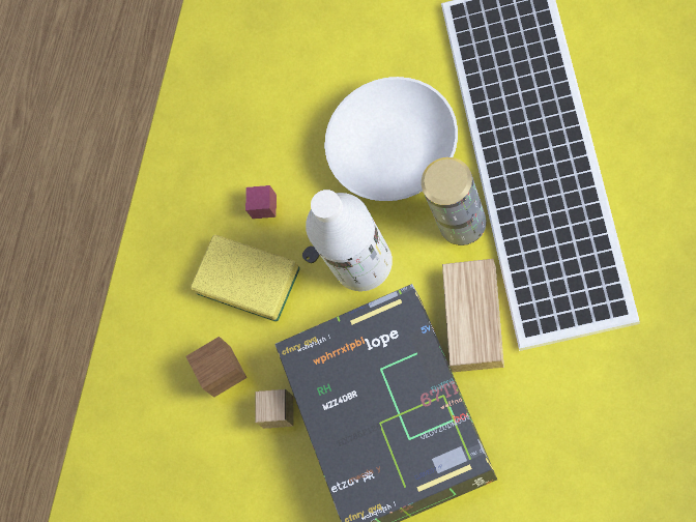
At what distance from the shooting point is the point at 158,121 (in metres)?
1.601

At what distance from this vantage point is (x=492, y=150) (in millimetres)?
1477

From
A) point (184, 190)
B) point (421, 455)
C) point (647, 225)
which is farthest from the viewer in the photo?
point (184, 190)

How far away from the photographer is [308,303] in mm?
1483

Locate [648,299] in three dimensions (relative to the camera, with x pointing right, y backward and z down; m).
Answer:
(0.321, -1.401, 0.041)

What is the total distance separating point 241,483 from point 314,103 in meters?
0.455

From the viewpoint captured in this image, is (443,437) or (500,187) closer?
(443,437)

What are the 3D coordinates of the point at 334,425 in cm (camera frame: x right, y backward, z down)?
(-1.5, -136.8, 17.1)

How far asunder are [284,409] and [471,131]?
380 mm

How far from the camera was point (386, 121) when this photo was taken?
1.530 m

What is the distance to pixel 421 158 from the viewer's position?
4.942 ft

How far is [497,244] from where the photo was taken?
144.2 cm

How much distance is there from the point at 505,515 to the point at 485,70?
0.506 metres

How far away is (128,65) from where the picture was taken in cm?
246.3

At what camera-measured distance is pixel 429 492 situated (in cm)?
132.4

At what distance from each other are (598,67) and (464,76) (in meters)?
0.153

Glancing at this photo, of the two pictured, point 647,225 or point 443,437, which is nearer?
point 443,437
